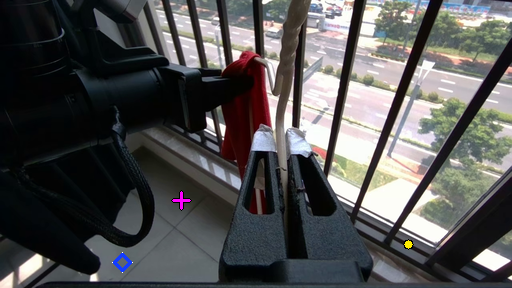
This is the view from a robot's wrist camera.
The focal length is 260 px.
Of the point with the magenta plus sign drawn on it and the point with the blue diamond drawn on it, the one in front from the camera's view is the point with the blue diamond drawn on it.
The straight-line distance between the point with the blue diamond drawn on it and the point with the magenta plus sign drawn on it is 40.2 centimeters.
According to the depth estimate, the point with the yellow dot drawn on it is 91.8 centimeters from the camera.
